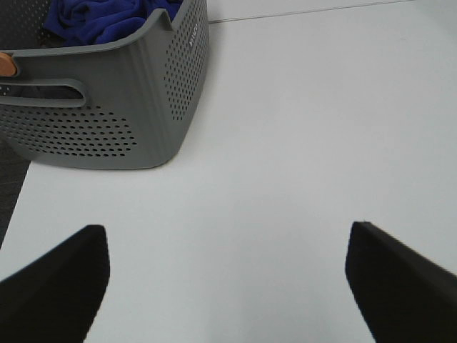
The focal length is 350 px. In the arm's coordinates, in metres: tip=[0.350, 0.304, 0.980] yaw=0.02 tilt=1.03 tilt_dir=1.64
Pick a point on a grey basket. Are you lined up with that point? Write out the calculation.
Grey basket: pixel (143, 108)
Going straight down, the gripper lands: below the image
Offset right in the image ≈ -0.098 m
Offset up in the image ≈ 0.227 m
Image right, in the arm's axes = (cos(yaw), sin(yaw)) = (cos(0.02), sin(0.02)) = (1.000, 0.020)
Image up, in the arm's axes = (-sin(yaw), cos(yaw)) = (-0.020, 1.000)
Move = offset right * image right + offset up * image up = -0.098 * (1.000, 0.020) + 0.227 * (-0.020, 1.000) = (-0.103, 0.225) m
Target = tip + move = (0.350, 0.304) + (-0.103, 0.225) = (0.247, 0.529) m
Length of the move = sqrt((-0.103)^2 + 0.225^2) = 0.247 m
Lined up (within 0.02 m)? 0.247 >= 0.02, so no
